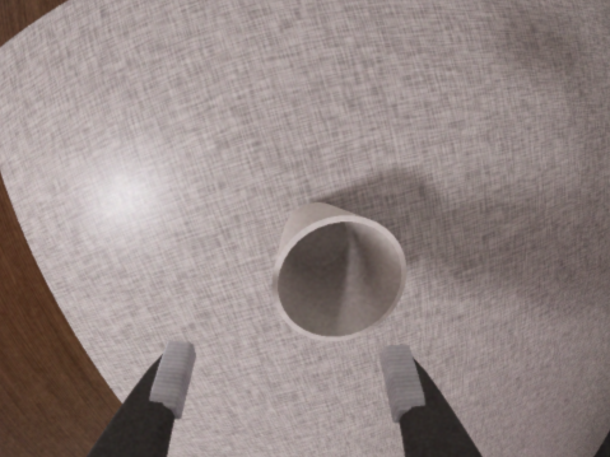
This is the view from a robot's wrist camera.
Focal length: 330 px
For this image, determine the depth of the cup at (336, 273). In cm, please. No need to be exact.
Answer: The depth is 23 centimeters.
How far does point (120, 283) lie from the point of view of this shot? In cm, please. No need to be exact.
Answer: Somewhere near 24 centimeters.
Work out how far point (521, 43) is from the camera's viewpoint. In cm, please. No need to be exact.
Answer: Estimated at 22 centimeters.
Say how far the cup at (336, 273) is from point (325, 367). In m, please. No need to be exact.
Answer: They're about 0.10 meters apart.
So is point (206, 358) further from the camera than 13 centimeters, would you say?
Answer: yes
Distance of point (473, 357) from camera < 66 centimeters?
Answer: yes
